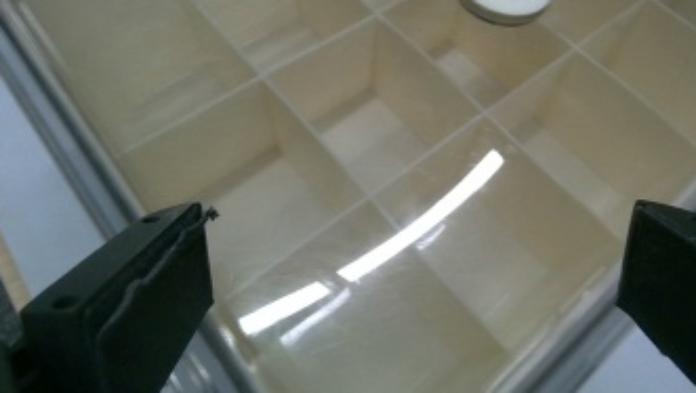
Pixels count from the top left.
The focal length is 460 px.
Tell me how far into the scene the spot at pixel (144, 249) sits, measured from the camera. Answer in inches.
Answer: 3
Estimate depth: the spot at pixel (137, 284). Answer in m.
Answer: 0.07
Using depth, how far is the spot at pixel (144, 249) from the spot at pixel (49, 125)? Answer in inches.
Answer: 3
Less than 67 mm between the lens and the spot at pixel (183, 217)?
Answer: no
